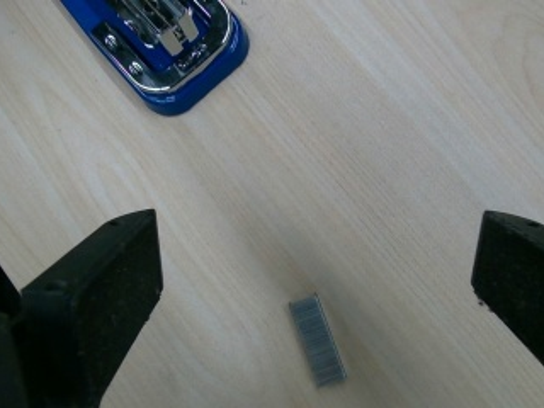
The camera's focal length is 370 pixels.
Prompt: Let me know how far beyond the spot at pixel [107, 238] the stapler at pixel [172, 51] sits along the viewing direction. Measure in inches.
Response: Around 2.7 in

Prompt: Is it the spot at pixel [56, 19] or the spot at pixel [456, 362] that's closer to the camera?
Response: The spot at pixel [456, 362]

Prompt: distance camera the spot at pixel [247, 174]
Measure in inches.
Response: Around 6.6 in

Prompt: Depth reading at the spot at pixel [19, 73] (inches)?
Response: Around 7.2 in

Prompt: I want to know how far the spot at pixel [332, 170] is from the camera. Measure in inches.
Response: Around 6.5 in

